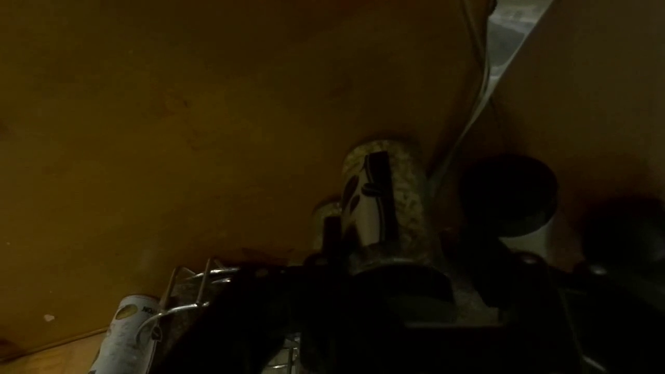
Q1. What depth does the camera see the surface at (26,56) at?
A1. 161mm.

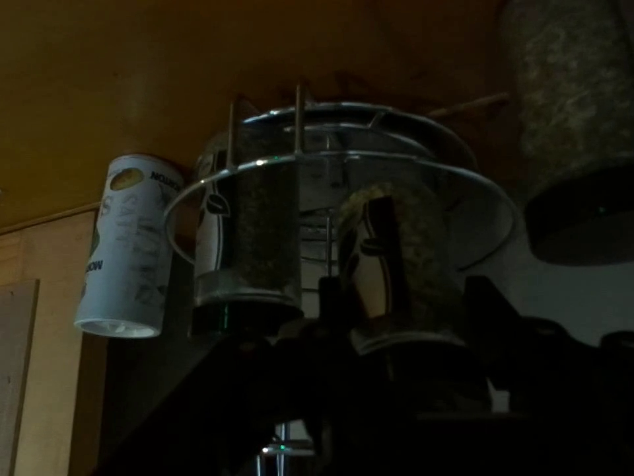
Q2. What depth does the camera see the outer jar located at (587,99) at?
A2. 135mm.

